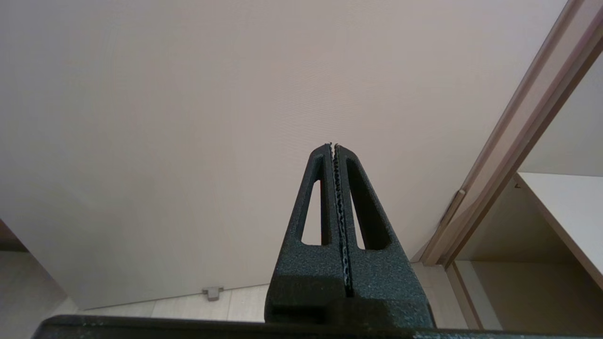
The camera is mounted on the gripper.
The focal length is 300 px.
Q1. Could you estimate how far the spot at column 119, row 171 is from the camera (cm)? Answer in a sentence.
A1. The camera is 43.8 cm from the spot at column 119, row 171.

Q2. The spot at column 162, row 166 and the spot at column 97, row 45: which is further from the camera? Answer in a sentence.
A2. It's the spot at column 162, row 166.

Q3. What is the depth value of the spot at column 21, row 297 (cm)? Tell me briefly.
A3. About 77.3 cm from the camera.

